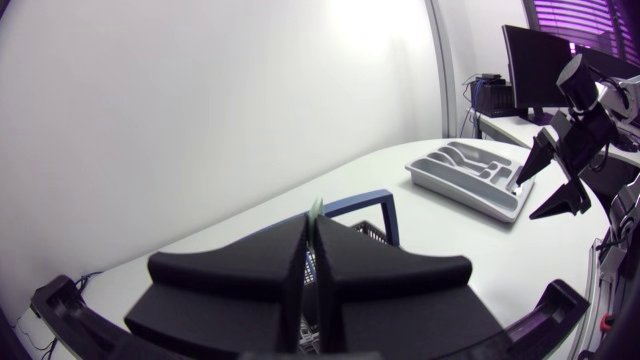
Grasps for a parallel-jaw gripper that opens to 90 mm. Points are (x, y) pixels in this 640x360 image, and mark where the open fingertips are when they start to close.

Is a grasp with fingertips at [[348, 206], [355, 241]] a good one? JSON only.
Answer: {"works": true}

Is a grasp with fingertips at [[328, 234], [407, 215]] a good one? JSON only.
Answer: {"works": false, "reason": "slips"}

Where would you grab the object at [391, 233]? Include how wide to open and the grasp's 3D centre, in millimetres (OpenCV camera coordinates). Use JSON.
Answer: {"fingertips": [[326, 226], [399, 206]], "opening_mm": 90, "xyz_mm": [61, 62, 250]}

